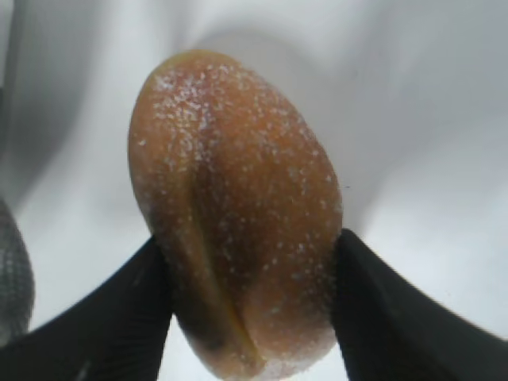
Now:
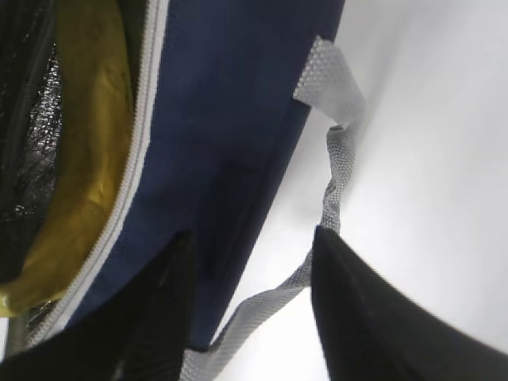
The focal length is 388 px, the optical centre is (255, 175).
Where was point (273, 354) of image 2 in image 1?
out of view
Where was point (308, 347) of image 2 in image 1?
out of view
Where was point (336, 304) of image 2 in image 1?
on the gripper
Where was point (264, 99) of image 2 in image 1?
out of view
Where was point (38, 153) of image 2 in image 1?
out of view
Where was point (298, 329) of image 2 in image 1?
out of view
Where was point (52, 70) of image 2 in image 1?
out of view
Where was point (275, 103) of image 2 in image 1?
out of view
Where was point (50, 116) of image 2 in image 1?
out of view
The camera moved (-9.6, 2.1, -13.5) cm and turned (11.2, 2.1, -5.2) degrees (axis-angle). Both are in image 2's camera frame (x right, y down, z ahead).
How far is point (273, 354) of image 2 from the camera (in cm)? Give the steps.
Same point in image 1: out of view, so can't triangulate
Depth by eye ≈ 30.9 cm
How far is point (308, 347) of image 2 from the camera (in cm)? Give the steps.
Same point in image 1: out of view, so can't triangulate
Depth by eye ≈ 30.4 cm
